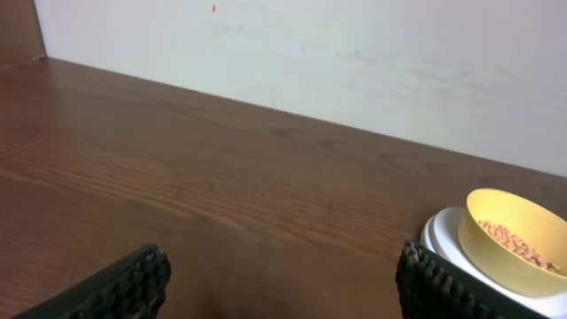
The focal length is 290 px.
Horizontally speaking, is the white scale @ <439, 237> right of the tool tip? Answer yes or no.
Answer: Yes
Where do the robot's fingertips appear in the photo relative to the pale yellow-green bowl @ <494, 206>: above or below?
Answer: Below
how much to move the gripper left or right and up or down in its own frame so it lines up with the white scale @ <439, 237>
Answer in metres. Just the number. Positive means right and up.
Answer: [0.172, -0.146]
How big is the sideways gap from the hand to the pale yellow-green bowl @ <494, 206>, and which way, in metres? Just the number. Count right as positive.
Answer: 0.248
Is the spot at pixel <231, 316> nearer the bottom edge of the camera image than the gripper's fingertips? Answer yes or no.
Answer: Yes
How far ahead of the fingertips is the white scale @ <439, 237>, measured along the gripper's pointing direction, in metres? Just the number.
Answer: 0.178
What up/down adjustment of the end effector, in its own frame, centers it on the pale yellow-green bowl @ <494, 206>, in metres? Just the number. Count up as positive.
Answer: -0.126
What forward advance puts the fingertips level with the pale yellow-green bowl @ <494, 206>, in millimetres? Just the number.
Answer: 210
